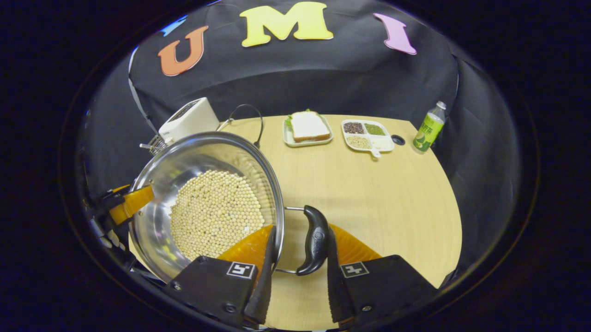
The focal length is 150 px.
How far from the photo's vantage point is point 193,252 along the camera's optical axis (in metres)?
0.151

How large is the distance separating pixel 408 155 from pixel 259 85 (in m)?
0.634

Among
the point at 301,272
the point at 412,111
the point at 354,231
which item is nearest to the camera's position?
the point at 301,272

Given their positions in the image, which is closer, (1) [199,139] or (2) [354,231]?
(1) [199,139]

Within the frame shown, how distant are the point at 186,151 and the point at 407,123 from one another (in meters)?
0.751

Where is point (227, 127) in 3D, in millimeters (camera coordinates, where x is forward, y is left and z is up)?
(540, 285, 195)

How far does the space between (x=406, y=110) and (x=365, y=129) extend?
41.2 centimetres

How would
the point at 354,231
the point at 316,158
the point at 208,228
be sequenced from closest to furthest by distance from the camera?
the point at 208,228 → the point at 354,231 → the point at 316,158

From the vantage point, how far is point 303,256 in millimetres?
238

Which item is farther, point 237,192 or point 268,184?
point 237,192

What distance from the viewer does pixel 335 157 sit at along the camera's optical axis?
15.57 inches

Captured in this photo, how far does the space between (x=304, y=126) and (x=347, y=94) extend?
31.8cm

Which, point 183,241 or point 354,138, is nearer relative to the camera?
point 183,241

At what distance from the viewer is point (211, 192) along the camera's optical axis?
215mm

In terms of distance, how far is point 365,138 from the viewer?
1.360 ft

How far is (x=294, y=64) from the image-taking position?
1.429 feet

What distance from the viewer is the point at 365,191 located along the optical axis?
319 mm

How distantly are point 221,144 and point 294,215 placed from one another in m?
0.209

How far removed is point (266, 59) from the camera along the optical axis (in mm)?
406

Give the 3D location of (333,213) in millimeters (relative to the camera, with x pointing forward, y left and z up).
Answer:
(295, -78, -105)

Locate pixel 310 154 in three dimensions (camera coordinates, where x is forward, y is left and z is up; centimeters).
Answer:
(41.1, -3.8, 4.9)

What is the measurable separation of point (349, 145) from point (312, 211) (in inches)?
12.62

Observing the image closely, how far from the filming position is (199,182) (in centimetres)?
22.4
